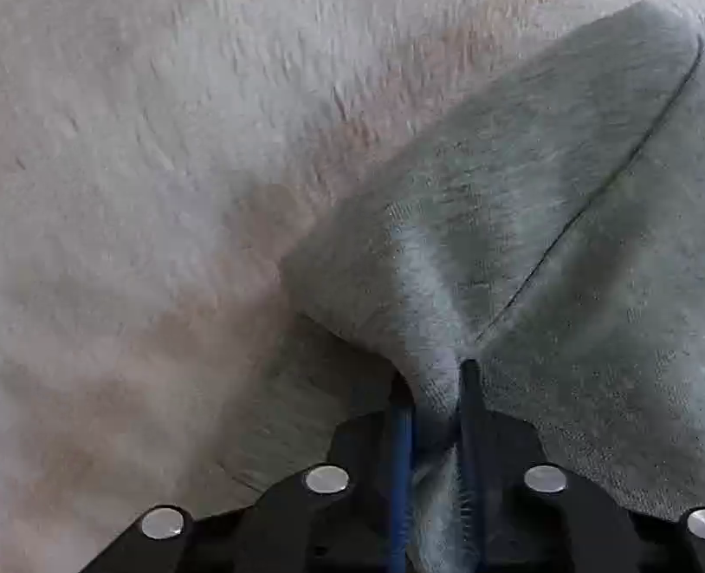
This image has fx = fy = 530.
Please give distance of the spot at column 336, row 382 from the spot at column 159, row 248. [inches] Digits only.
2.4
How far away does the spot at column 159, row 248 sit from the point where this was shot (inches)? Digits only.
5.6
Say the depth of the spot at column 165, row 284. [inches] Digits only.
5.6
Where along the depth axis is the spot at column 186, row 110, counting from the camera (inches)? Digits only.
5.6
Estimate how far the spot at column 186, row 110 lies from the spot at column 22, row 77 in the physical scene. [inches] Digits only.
2.3
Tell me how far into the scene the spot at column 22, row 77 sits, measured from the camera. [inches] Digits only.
5.2
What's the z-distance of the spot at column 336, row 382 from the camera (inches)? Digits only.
5.4
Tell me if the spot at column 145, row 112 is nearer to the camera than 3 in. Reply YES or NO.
NO.
